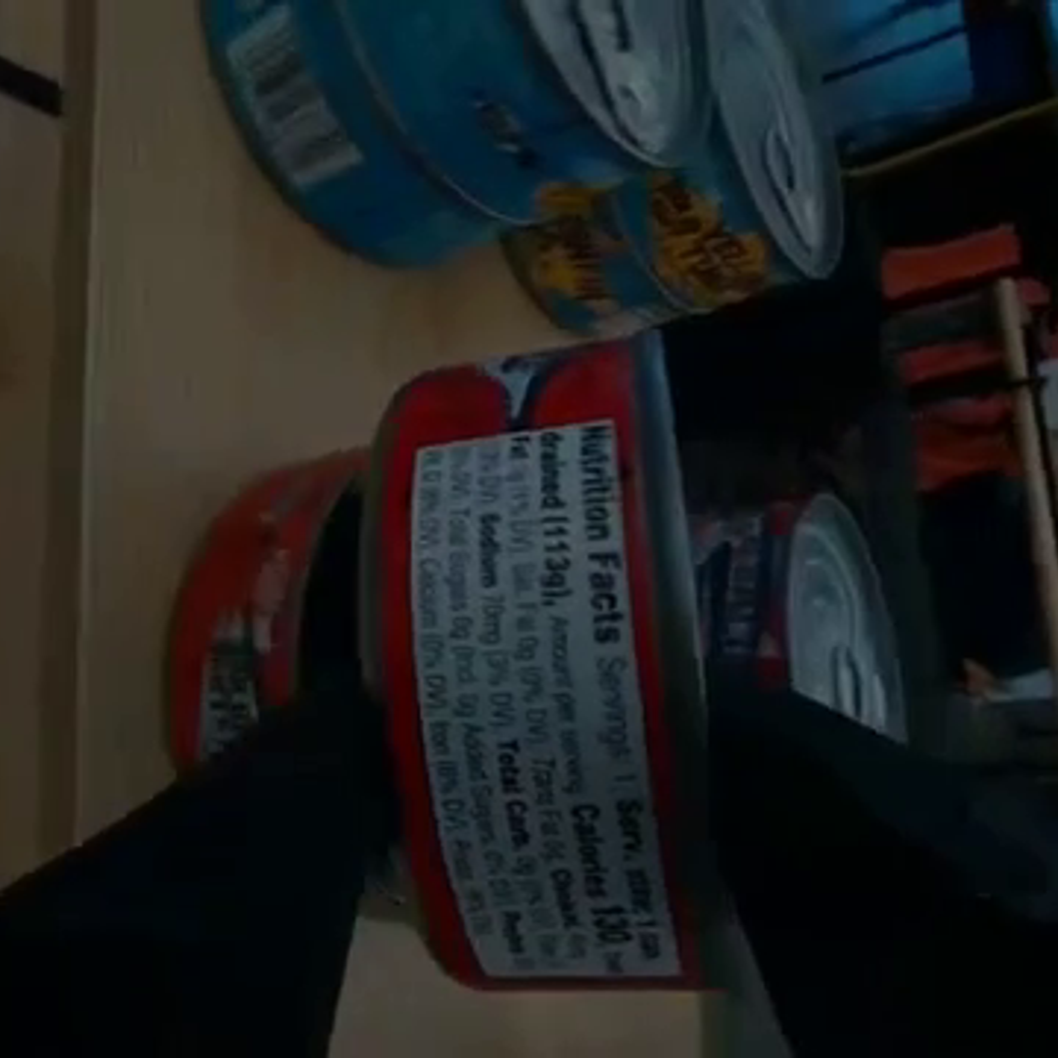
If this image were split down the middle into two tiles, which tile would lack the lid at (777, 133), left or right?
left
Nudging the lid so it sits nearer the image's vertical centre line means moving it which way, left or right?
left
